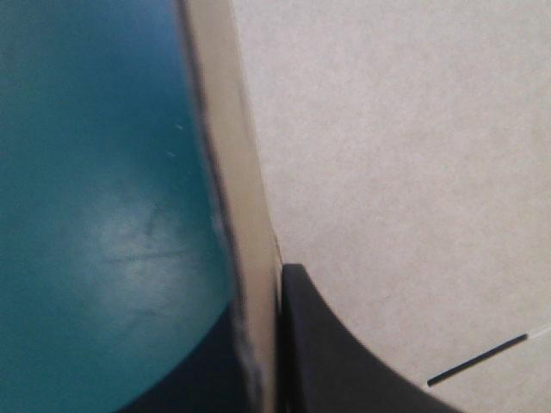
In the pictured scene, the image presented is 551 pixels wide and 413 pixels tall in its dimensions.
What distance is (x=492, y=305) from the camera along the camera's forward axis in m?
0.232

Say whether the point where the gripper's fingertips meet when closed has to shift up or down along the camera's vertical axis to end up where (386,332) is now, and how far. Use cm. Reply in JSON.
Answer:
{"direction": "down", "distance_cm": 4.9}

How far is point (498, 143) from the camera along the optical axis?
0.215m

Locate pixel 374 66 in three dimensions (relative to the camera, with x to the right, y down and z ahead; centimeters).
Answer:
(4.9, -5.7, 20.5)

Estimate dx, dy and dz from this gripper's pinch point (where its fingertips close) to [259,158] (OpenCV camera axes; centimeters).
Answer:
(-0.8, -4.5, 9.2)

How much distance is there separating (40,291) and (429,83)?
219 mm

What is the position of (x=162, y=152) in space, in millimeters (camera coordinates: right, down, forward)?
(-53, -16, 206)

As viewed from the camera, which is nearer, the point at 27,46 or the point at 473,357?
the point at 27,46

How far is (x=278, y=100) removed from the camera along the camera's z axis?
0.207 metres

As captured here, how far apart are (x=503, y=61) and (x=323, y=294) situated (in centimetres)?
14.7

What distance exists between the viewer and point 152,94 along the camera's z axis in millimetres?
200

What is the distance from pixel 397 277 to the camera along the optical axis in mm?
228

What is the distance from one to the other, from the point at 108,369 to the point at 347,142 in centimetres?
17.2

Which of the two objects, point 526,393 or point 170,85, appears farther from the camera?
point 526,393

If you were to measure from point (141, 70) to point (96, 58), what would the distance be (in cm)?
2.0

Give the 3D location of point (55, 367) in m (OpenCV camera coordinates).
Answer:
(-0.113, 0.096, 0.225)

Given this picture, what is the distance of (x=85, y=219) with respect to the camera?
21.1 centimetres

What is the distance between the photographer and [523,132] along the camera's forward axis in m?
0.214

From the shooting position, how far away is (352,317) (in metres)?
0.233

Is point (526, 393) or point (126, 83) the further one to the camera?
point (526, 393)

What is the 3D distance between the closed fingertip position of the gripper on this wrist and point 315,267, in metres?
0.109

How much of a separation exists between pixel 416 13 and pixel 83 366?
0.801ft

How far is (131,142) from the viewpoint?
0.670ft

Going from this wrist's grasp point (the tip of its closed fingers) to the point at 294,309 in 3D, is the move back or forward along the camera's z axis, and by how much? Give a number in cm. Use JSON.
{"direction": "back", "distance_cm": 2.9}
